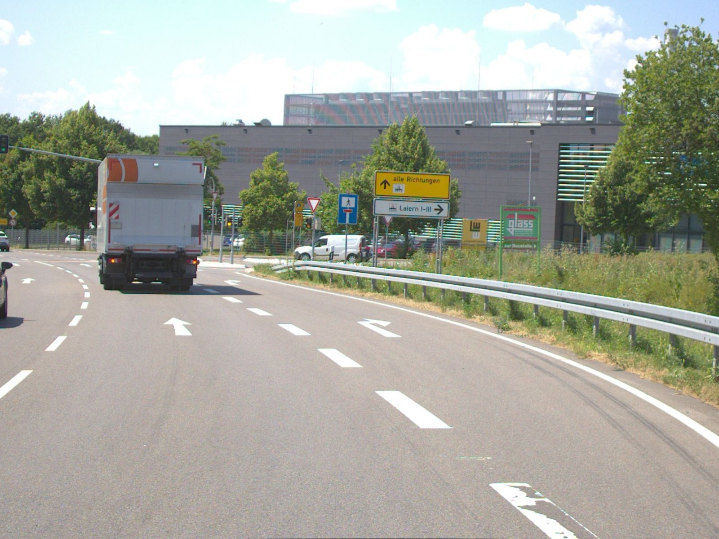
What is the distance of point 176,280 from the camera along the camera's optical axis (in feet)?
141

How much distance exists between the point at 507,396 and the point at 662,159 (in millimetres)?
25787

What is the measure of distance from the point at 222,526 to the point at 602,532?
2.04 meters

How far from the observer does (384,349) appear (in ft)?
71.1

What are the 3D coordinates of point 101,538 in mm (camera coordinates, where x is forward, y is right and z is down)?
(7852, -1311, 1363)

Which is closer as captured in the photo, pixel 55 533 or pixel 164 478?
pixel 55 533

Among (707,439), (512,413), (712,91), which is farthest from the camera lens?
(712,91)

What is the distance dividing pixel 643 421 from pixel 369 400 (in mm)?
2780

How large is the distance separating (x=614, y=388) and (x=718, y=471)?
19.2 ft

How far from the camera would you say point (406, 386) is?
53.0 ft

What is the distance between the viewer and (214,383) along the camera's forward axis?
1615 centimetres

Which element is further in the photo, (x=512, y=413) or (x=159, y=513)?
(x=512, y=413)

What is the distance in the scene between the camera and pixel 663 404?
48.7 ft

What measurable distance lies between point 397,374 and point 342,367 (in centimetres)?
111

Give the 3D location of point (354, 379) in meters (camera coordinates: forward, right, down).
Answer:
(16.93, -0.06, 1.20)

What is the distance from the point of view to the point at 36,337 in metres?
22.6

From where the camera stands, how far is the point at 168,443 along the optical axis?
452 inches

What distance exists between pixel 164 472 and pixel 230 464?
0.64 m

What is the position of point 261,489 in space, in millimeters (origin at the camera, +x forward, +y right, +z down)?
(9539, -607, 1352)

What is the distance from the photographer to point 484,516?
28.3 feet

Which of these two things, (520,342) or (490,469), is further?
(520,342)

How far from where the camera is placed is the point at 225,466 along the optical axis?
10539mm

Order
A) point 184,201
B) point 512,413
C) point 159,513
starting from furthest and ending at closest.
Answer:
point 184,201, point 512,413, point 159,513
